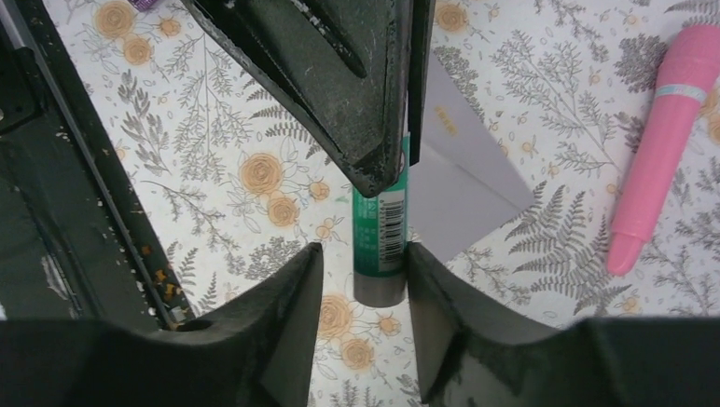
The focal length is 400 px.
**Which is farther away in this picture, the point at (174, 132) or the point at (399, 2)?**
My answer is the point at (174, 132).

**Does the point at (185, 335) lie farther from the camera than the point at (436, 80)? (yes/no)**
No

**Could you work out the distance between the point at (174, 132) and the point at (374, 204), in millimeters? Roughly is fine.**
I'd say 322 millimeters.

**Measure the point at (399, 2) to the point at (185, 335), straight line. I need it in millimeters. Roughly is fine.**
Around 88 millimeters, point to point.

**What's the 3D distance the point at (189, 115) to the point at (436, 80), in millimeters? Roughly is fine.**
Estimated: 239 millimeters.

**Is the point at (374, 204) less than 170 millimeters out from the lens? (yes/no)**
Yes

